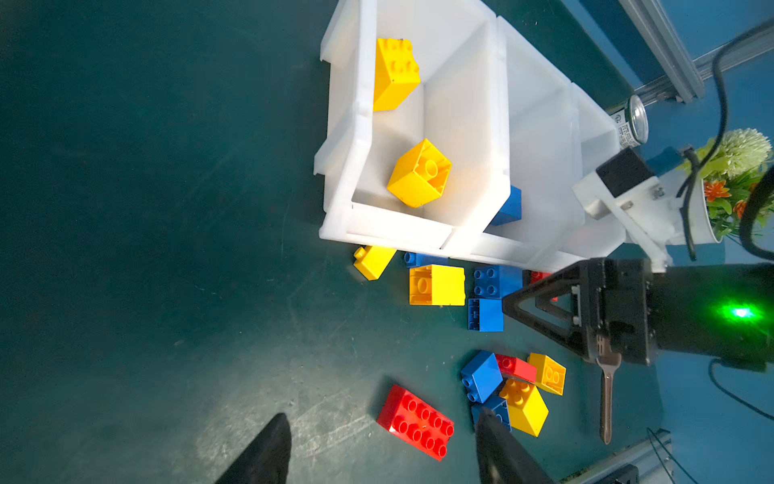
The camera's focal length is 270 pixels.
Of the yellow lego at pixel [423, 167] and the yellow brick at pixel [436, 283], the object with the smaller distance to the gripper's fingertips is the yellow brick.
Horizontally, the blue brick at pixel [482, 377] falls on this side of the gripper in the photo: right
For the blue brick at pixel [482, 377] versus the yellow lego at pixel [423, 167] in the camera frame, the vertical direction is down.
